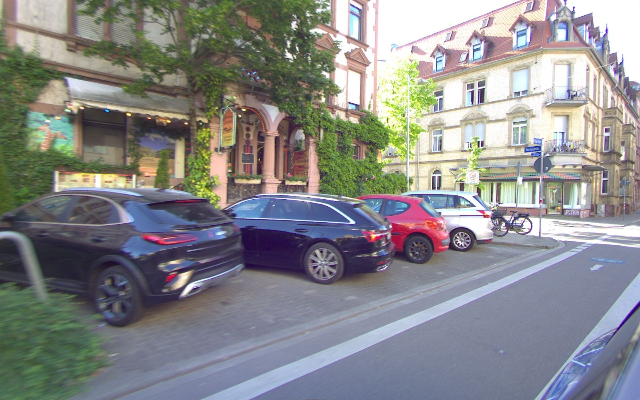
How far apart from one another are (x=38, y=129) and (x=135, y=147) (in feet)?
7.79

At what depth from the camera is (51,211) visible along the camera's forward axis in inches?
170

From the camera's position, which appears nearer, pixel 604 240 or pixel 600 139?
pixel 604 240

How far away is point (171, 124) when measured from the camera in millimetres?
11341

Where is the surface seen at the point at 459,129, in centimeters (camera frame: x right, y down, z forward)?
(1298, -581, 2993)

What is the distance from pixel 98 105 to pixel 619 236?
18203mm

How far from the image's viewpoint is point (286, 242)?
5707 millimetres

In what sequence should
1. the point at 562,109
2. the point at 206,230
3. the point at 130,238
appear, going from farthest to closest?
the point at 562,109
the point at 206,230
the point at 130,238

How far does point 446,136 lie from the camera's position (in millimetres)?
30822

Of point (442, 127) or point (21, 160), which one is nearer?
point (21, 160)

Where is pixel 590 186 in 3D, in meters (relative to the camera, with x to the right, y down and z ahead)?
(22.27, -0.72, 26.81)

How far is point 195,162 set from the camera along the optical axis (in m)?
9.78

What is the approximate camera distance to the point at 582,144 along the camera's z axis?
2417cm

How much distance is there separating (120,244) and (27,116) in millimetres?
8082

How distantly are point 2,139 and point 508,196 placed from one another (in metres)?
30.4

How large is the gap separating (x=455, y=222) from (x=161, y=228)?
312 inches

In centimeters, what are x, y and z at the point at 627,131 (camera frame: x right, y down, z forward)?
(3284, -654, 3486)

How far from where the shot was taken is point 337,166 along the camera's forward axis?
13.2m

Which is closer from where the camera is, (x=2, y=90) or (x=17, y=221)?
(x=17, y=221)

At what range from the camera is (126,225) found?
3825mm

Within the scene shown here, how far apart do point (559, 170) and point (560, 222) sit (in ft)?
24.0

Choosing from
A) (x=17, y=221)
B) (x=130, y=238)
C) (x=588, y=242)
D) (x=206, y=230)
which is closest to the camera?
(x=130, y=238)

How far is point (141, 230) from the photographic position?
3757 millimetres
